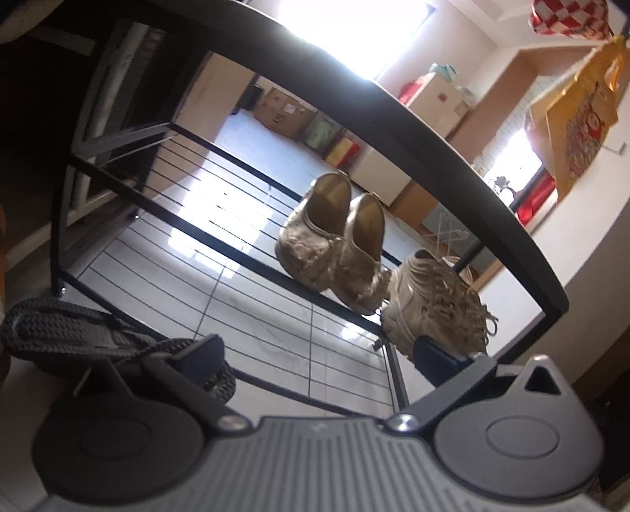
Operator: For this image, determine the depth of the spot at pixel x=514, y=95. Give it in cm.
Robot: 195.0cm
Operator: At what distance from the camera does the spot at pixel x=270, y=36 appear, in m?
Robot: 0.193m
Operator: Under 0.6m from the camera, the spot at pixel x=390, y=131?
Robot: yes
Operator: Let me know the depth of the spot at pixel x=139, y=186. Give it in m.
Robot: 0.581m
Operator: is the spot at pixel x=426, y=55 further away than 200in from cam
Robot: no
